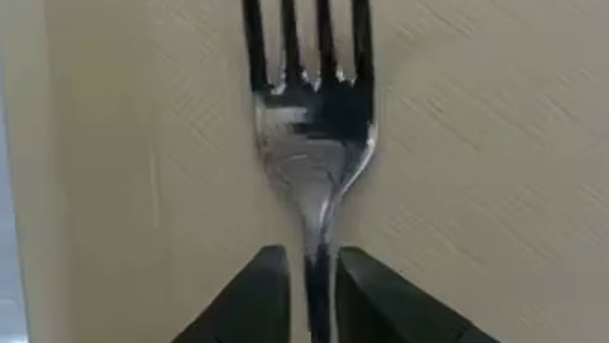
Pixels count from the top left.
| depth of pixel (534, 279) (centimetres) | 13.0 |
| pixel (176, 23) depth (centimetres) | 14.7 |
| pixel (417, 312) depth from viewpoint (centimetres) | 7.9 |
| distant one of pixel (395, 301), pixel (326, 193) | pixel (326, 193) |
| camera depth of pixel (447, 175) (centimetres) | 13.8 |
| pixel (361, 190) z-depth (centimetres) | 14.6 |
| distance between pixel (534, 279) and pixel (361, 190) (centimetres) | 4.2 |
